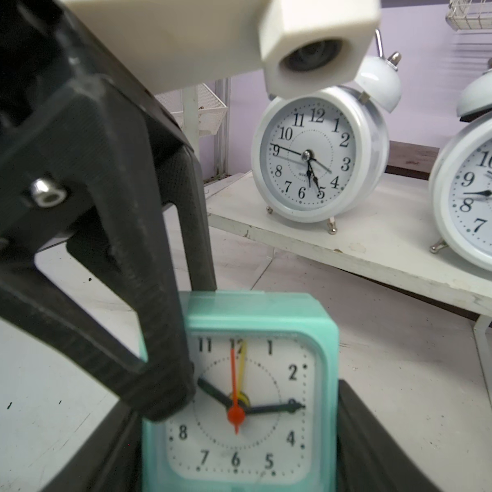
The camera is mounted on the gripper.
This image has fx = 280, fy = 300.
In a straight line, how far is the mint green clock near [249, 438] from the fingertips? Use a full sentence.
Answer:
The Euclidean distance from the gripper fingertips to the mint green clock near [249, 438] is 1.7 cm.
